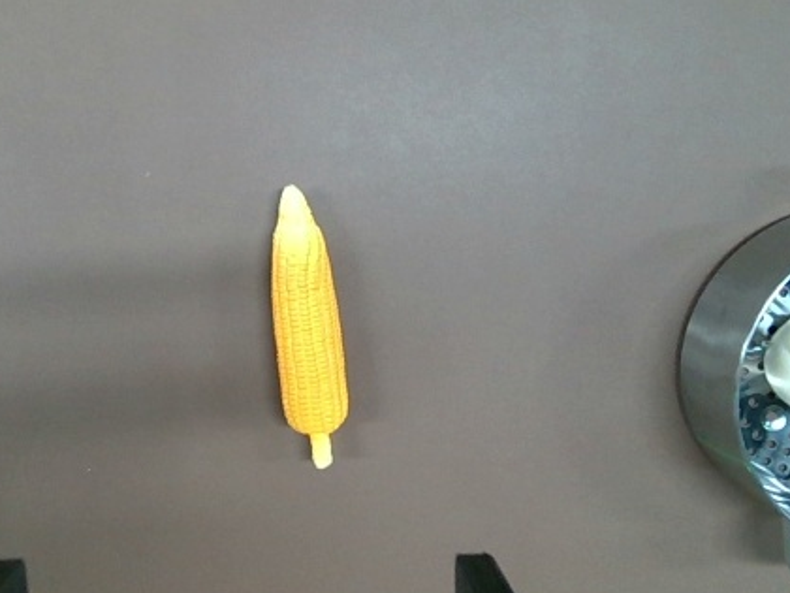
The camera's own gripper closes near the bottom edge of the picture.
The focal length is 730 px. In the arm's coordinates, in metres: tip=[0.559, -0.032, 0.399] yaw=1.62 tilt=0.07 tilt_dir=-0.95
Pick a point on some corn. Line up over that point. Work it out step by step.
Corn: pixel (311, 354)
Going straight down, the gripper lands at: (301, 308)
Offset right in the picture ≈ 0.007 m
Offset up in the picture ≈ -0.033 m
Picture right, in the arm's axes = (cos(yaw), sin(yaw)) = (cos(1.62), sin(1.62)) = (-0.049, 0.999)
Picture up, in the arm's axes = (-sin(yaw), cos(yaw)) = (-0.999, -0.049)
Move = offset right * picture right + offset up * picture up = 0.007 * (-0.049, 0.999) + (-0.033) * (-0.999, -0.049) = (0.033, 0.009) m
Goal = tip + move = (0.559, -0.032) + (0.033, 0.009) = (0.592, -0.023) m
Distance to move = sqrt(0.033^2 + 0.009^2) = 0.034 m
Lined up to begin with (within 0.02 m)? 0.034 >= 0.02, so no
